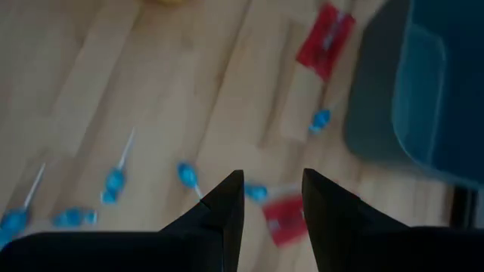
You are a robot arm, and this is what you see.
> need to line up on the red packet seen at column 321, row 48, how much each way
Right 10.6cm, up 5.1cm.
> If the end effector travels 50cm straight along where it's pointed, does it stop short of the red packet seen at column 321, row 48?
No.
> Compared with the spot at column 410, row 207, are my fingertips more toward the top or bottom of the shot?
Top.
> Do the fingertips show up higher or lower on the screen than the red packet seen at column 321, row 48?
Lower.
